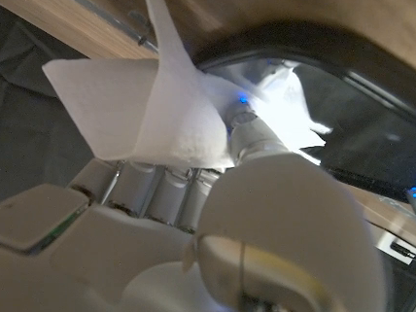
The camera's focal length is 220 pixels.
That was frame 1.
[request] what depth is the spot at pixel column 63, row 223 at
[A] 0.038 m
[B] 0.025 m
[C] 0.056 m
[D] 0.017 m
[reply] [C]
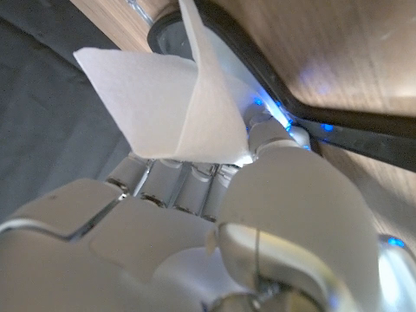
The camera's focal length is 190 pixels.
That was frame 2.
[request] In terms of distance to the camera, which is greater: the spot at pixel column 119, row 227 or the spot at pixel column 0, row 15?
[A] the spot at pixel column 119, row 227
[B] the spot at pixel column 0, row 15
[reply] [B]
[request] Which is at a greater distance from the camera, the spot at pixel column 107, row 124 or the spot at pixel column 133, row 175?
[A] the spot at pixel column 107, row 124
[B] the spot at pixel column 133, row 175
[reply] [A]
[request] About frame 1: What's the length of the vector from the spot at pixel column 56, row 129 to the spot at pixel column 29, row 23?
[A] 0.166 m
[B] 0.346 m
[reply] [A]
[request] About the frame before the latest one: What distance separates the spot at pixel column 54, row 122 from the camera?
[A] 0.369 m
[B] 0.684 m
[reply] [A]
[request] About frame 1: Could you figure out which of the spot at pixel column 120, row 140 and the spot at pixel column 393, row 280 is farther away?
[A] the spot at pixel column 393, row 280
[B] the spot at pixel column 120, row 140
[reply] [A]
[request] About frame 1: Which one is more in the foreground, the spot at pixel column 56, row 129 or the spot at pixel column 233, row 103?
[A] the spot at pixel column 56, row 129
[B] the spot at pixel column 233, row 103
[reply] [B]
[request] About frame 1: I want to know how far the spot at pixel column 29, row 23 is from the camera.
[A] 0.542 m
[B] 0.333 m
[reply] [B]
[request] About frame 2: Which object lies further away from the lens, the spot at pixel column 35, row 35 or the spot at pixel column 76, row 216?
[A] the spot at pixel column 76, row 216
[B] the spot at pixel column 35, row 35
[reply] [B]
